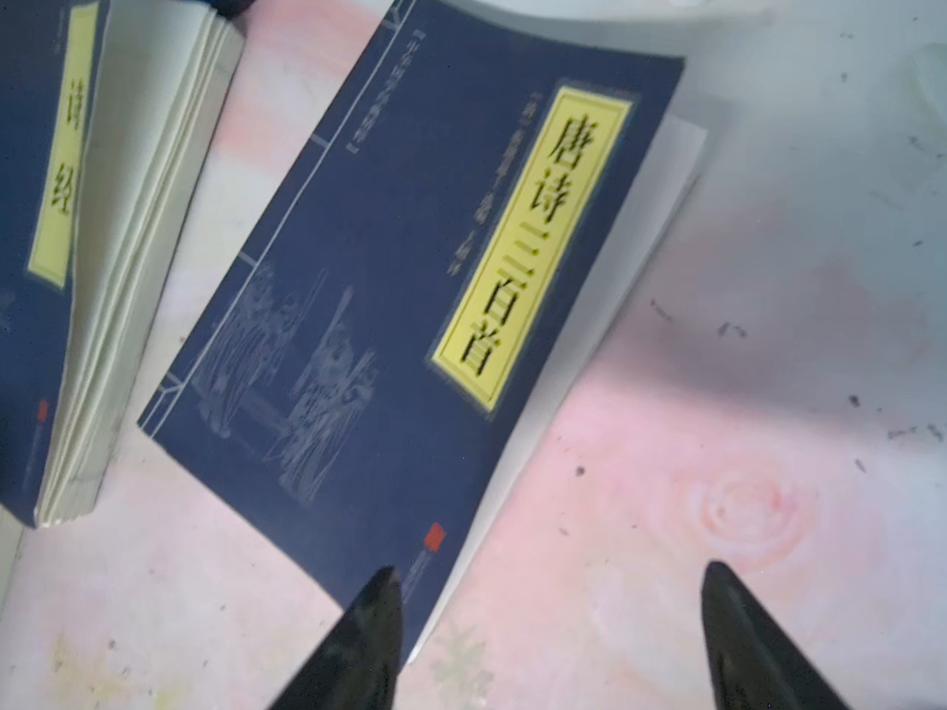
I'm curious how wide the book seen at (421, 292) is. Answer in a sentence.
Edge to edge, the book seen at (421, 292) spans 13.5 centimeters.
